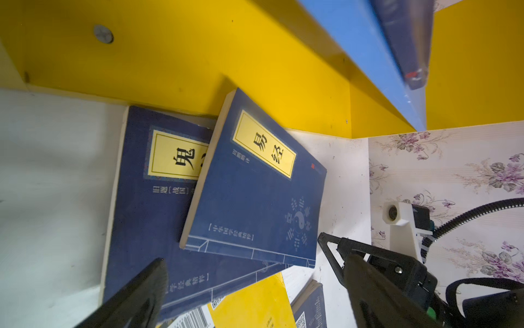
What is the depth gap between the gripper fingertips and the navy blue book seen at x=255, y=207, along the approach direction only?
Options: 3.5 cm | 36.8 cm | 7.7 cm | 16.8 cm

7.7 cm

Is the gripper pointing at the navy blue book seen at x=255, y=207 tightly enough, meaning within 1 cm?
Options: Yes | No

No

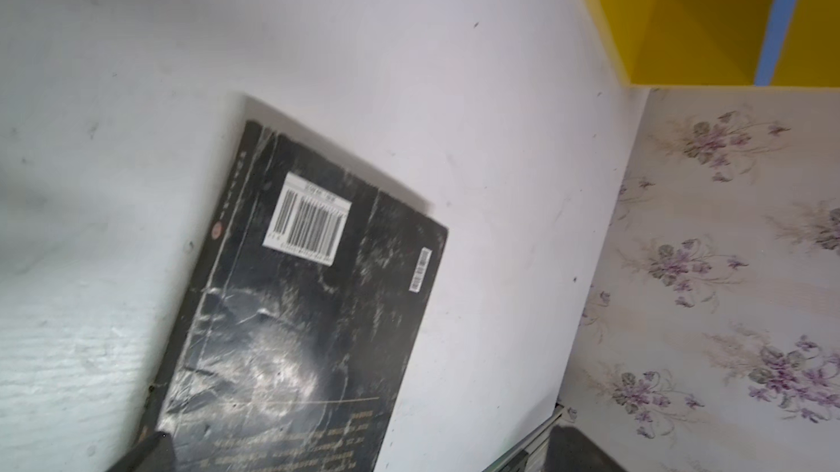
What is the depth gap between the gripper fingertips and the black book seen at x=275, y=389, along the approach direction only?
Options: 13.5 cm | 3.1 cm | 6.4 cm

6.4 cm

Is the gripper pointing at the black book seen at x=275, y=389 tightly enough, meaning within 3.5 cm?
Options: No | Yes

No

